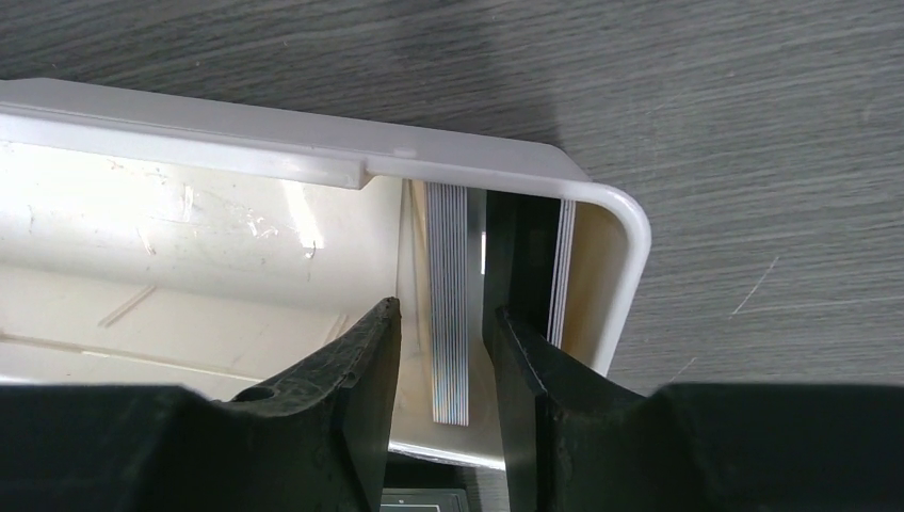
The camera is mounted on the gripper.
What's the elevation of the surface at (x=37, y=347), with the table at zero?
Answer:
Its height is 4.9 centimetres.
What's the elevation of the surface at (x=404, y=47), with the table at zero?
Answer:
Its height is 0.0 centimetres.
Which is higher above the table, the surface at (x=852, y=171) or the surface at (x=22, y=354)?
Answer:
It's the surface at (x=22, y=354).
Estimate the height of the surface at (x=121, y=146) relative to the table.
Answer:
It's 6.5 centimetres up.
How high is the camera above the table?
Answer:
The camera is at 16.3 centimetres.
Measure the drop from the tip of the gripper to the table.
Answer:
The tips are 3.9 centimetres up.
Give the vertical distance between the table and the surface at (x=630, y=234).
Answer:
Its height is 6.4 centimetres.
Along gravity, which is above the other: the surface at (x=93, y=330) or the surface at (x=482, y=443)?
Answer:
The surface at (x=482, y=443) is higher.
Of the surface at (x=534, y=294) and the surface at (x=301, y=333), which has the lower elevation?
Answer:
The surface at (x=301, y=333) is lower.
